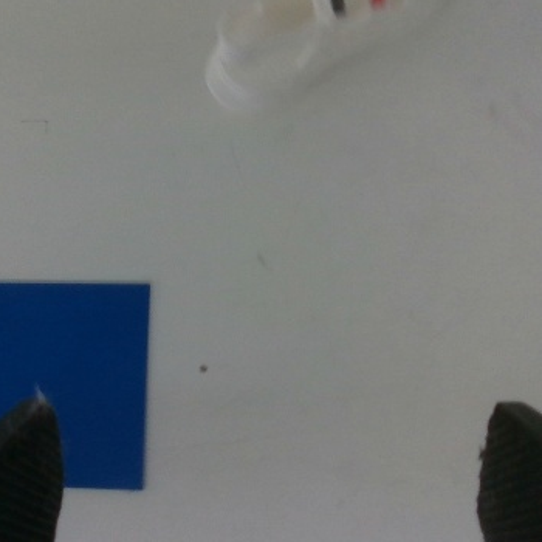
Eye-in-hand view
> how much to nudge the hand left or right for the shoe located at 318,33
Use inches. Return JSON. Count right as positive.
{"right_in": 1.5}
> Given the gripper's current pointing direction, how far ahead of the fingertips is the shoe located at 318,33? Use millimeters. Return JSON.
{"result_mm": 278}
